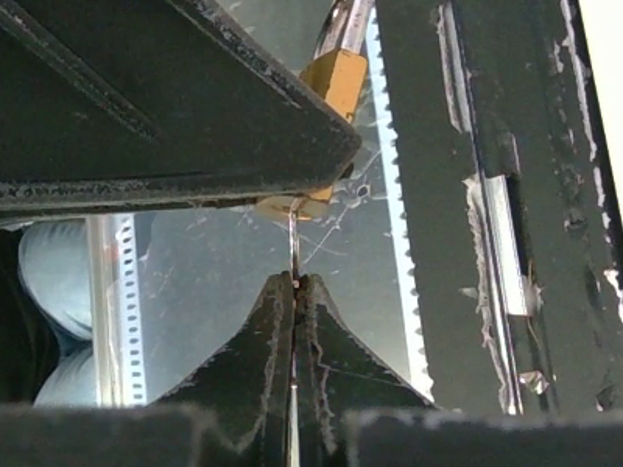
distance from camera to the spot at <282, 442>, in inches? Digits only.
2.5
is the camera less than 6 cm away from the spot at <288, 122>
No.
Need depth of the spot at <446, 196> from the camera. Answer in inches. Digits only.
14.2
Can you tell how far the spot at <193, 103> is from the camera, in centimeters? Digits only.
11.6
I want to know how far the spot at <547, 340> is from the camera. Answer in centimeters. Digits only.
31.9
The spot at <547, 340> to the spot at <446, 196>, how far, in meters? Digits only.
0.090
